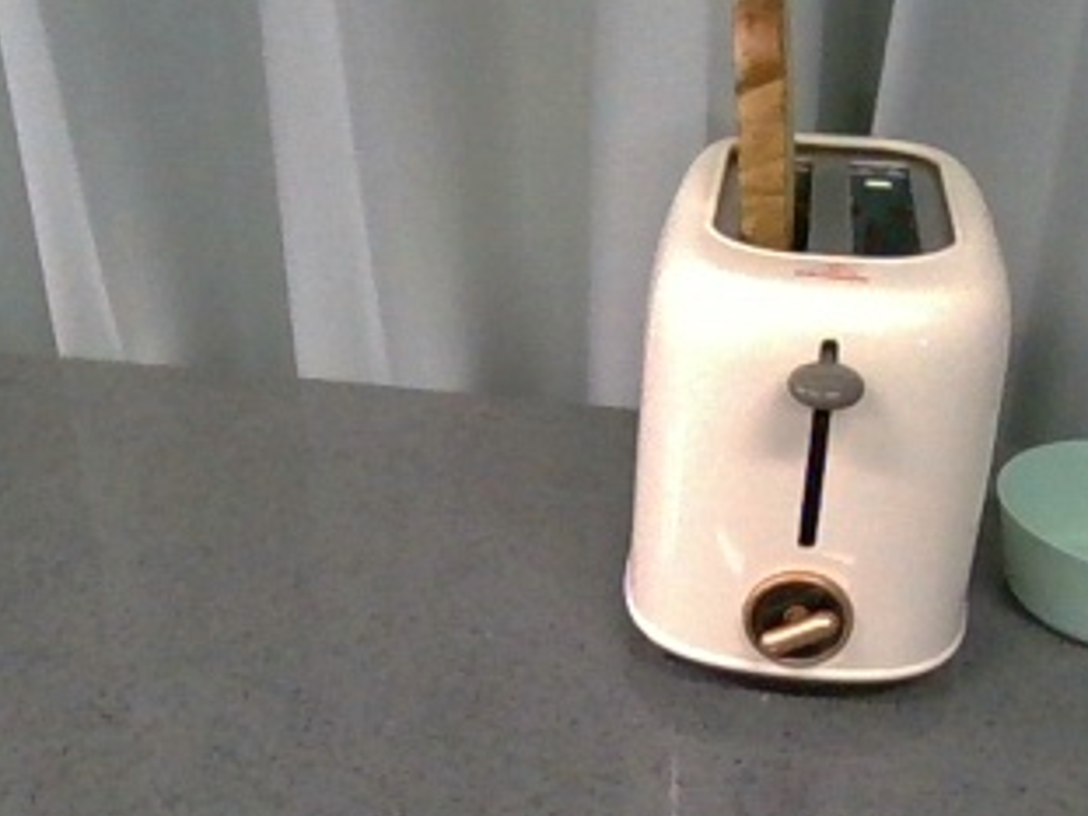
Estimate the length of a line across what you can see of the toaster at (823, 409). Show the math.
True size: about 12.4 cm
Edge pixels: (640, 391), (995, 426)
Apparent size = sqrt((995 - 640)^2 + (426 - 391)^2) = 357 px
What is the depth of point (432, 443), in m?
0.737
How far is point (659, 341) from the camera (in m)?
0.489
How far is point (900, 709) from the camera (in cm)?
53.5
